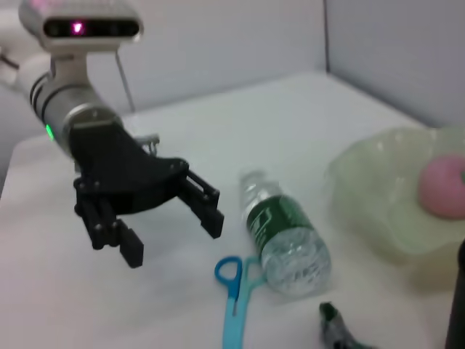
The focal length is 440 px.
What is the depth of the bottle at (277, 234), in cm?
40.2
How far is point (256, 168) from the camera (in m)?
0.601
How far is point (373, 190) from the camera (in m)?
0.486
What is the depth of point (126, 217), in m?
0.541
